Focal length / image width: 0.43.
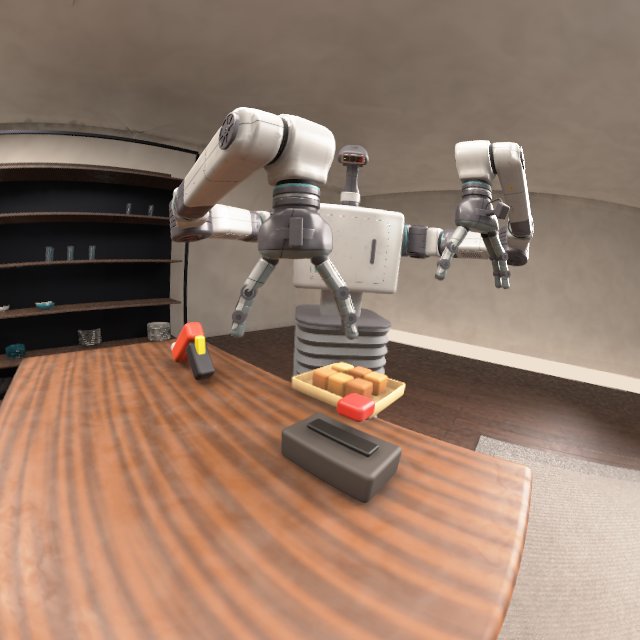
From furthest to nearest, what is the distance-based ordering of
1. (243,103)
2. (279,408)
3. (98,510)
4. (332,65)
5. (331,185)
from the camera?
1. (331,185)
2. (243,103)
3. (332,65)
4. (279,408)
5. (98,510)

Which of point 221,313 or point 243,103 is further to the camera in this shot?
point 221,313

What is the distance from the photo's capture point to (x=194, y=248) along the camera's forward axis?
3.66m

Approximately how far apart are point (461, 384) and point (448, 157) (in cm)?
315.7

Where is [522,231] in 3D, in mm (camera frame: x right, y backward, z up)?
(494, -520, 216)

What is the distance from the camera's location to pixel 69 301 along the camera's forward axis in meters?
1.92

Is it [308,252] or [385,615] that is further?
[308,252]

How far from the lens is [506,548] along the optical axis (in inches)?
7.28

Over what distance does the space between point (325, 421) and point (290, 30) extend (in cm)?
249.7

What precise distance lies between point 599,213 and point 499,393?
3938mm

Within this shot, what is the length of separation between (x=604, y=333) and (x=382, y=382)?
5.26m

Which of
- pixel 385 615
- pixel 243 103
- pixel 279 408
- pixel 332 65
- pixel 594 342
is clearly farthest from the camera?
pixel 594 342

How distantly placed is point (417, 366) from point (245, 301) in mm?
3319

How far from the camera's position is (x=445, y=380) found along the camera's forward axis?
2.83 metres

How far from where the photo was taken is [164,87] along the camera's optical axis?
69.17 inches

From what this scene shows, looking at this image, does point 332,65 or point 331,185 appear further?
point 331,185

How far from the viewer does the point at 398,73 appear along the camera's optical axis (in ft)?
5.53

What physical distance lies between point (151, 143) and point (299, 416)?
9.145 ft

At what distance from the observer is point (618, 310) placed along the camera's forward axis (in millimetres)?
2681

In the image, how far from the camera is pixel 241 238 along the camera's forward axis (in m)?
0.75

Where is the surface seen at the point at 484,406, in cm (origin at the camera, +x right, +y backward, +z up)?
(152.7, -215.2, -80.3)

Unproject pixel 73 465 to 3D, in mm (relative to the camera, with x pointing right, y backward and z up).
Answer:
(-364, -248, -215)

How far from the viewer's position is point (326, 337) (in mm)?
821
